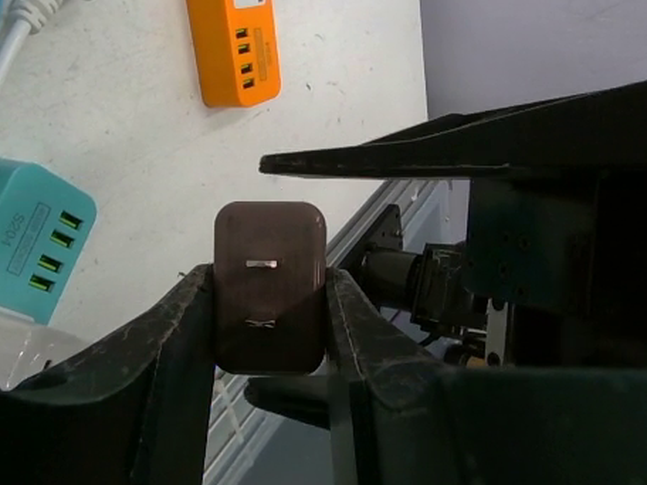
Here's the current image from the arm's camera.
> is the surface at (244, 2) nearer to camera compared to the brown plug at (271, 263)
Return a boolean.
False
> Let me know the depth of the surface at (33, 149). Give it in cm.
Close to 26.3cm.
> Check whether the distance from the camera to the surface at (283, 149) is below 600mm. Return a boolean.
True
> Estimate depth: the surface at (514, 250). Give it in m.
I'd estimate 0.174m.
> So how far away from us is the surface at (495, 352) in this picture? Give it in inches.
7.5in, roughly.
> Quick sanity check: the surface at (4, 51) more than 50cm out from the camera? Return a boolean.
False
